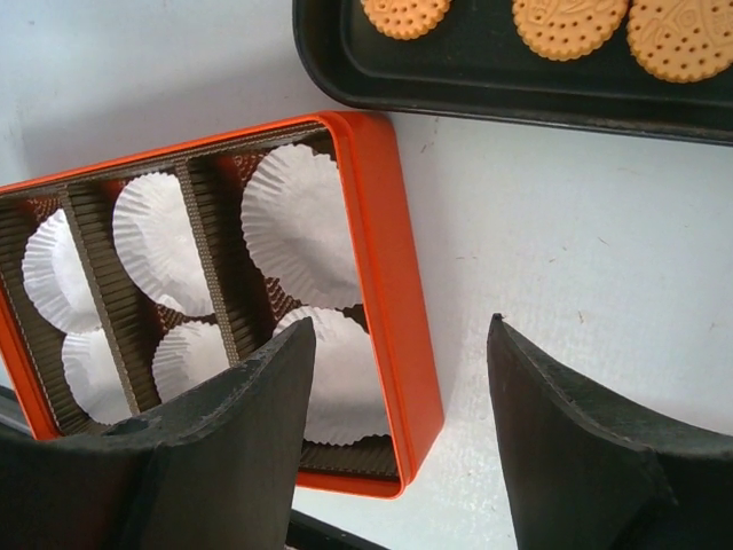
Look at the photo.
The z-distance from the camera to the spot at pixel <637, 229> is 22.4 centimeters.
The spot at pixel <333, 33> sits 25.7 centimeters from the camera.
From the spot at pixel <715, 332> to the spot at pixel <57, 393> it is 44.7 centimeters.
